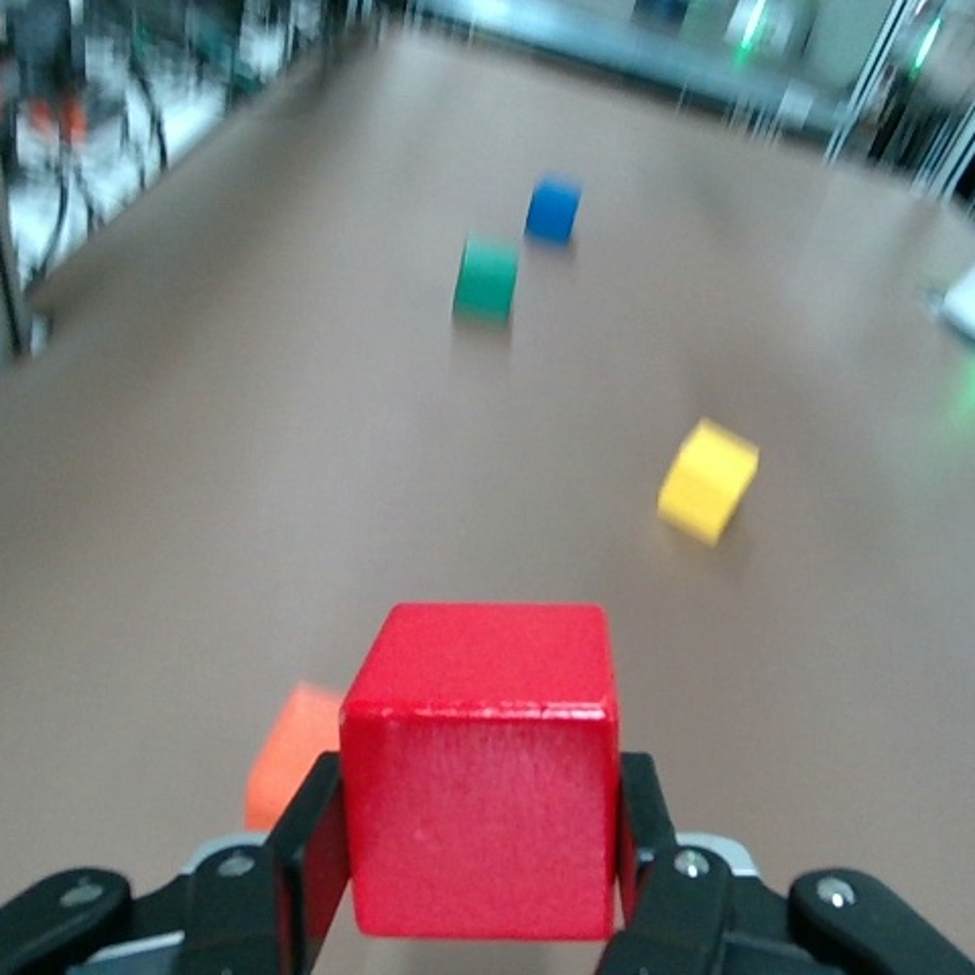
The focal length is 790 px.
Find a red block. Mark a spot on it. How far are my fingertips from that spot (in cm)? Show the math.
Where the fingertips would meet: at (483, 793), depth ≈ 16.4 cm
Red block: at (480, 799), depth ≈ 13.9 cm
Forward = object depth - fingertip depth = 13.9 - 16.4 = -2.5 cm
Right of the fingertips ≈ 0.1 cm
Down from the fingertips ≈ -0.9 cm
Distance = √(forward² + right² + down²) = √((-2.5)² + 0.1² + (-0.9)²) = 2.7 cm
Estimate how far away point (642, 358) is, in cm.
74.7
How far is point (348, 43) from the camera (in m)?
1.33
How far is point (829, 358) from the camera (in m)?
0.85
